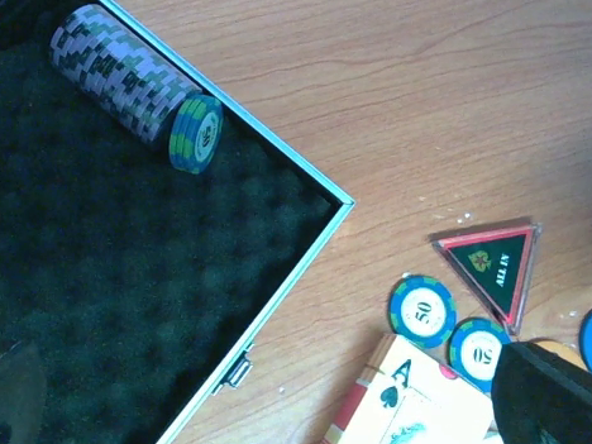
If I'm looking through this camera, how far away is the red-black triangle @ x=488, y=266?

11.8 inches.

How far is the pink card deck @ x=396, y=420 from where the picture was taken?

10.1 inches.

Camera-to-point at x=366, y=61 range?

12.3 inches.

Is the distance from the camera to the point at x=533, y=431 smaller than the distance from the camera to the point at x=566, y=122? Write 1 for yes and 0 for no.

1

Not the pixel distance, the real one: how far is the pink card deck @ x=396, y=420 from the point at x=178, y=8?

10.4 inches.

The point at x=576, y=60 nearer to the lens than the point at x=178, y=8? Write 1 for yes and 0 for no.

0

